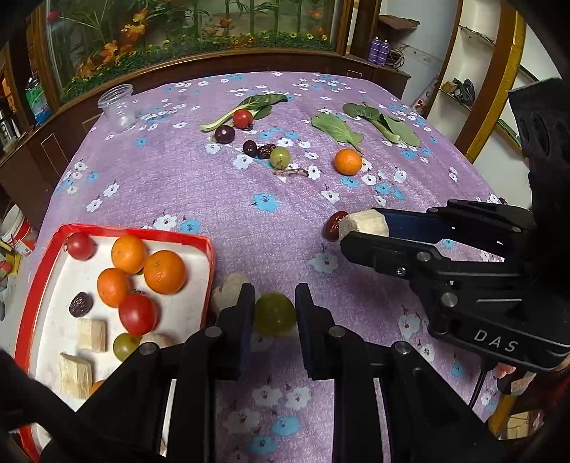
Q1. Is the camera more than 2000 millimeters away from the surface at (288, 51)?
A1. No.

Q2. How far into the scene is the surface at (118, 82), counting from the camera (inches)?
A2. About 27.7 inches.

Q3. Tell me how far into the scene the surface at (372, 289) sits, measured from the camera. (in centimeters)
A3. It's about 18.1 centimeters away.

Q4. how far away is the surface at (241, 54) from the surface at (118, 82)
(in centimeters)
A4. About 68.0 centimeters apart.

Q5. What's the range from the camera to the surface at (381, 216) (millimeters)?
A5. Maybe 121 millimeters.

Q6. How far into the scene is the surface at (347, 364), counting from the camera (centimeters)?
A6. I'd estimate 6.0 centimeters.

